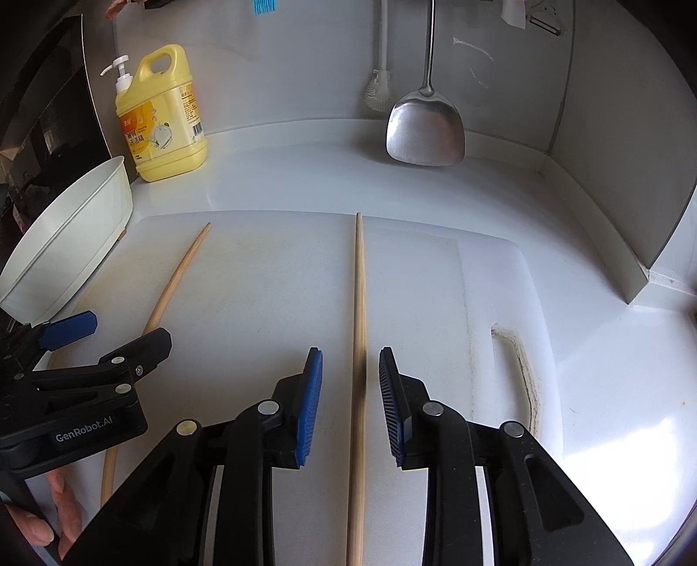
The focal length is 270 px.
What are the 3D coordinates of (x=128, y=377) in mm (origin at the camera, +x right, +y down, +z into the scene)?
(-94, 34, 81)

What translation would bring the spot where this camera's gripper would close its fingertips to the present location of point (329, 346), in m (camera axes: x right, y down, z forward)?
(-0.012, -0.011, 0.010)

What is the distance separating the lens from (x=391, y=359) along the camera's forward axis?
106 millimetres

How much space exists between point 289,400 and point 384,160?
312mm

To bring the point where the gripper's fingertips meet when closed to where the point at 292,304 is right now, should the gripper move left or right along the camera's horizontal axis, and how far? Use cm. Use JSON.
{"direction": "left", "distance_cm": 3.5}

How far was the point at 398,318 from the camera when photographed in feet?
0.488

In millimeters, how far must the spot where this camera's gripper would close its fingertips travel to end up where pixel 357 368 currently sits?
3

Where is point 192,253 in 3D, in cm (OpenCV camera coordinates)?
(-12.7, -3.5, 18.7)

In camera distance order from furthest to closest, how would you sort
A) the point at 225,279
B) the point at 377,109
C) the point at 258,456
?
the point at 377,109 → the point at 225,279 → the point at 258,456

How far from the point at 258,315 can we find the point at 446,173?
27.1cm

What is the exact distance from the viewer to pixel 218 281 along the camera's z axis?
0.168 meters

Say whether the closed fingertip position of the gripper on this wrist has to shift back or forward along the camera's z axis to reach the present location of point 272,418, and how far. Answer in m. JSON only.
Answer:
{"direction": "back", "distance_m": 0.058}

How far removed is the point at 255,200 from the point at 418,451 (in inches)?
10.29

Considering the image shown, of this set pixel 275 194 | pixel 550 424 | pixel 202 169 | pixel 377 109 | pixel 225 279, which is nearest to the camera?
pixel 550 424

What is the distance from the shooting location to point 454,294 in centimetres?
16.0

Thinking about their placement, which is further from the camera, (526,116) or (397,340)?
(526,116)

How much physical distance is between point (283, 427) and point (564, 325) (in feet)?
0.650

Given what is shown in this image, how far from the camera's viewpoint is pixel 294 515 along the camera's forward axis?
8.6 centimetres

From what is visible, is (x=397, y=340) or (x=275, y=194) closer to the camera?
(x=397, y=340)

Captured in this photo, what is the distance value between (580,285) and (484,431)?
206mm

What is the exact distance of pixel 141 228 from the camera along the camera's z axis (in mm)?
224

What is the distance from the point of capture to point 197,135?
303mm

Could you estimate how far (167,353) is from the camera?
0.415 feet

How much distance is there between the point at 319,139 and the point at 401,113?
0.478ft

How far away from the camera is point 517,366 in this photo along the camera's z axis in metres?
0.129

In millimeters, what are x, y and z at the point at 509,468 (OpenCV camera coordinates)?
(41, 44, 49)

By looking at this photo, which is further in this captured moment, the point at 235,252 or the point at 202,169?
the point at 202,169
